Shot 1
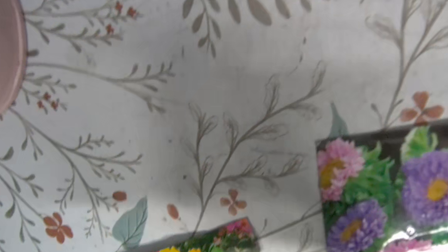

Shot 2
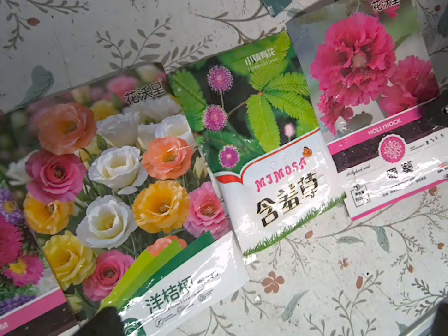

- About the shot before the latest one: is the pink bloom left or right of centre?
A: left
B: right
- B
